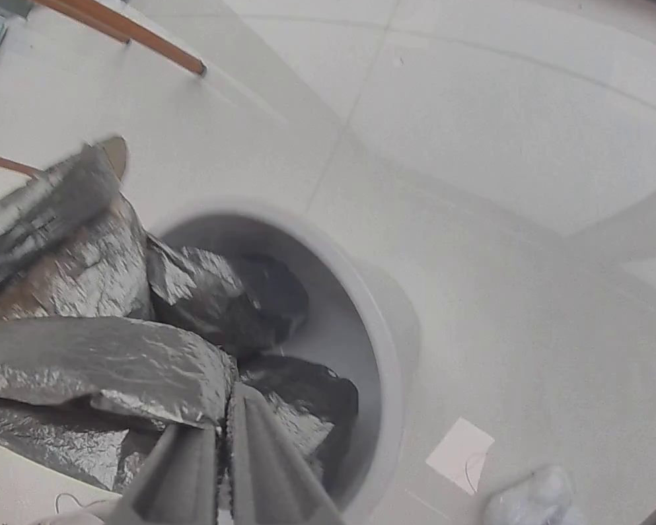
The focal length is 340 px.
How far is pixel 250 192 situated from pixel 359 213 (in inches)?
6.28

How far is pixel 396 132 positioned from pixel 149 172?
0.435 m

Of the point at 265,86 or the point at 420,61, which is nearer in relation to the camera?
the point at 420,61

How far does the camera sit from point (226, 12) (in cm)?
49.8

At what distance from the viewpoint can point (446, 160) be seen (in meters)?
0.366

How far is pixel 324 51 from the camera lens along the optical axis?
425mm

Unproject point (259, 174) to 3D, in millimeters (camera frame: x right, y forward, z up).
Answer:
(-91, 457, 121)

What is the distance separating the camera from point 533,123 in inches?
12.97

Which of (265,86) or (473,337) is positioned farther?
(265,86)

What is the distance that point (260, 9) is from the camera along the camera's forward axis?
470 mm

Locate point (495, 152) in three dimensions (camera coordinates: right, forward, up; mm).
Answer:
(179, 346, 108)

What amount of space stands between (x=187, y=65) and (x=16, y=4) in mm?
1856

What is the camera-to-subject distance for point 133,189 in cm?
57.0

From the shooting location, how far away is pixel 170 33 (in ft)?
1.821

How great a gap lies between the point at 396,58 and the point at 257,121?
0.210 m

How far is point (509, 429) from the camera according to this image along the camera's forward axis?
1.079 feet

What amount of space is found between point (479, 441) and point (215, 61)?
64.7 cm

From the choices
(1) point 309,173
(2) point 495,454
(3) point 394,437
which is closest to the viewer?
(3) point 394,437

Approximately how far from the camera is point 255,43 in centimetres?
47.0

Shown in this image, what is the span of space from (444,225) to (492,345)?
0.130 metres

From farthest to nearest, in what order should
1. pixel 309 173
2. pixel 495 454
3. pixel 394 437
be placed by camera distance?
pixel 309 173 > pixel 495 454 > pixel 394 437

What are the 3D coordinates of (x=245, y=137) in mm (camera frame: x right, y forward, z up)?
(-116, 470, 183)

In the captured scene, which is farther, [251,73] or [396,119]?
[251,73]
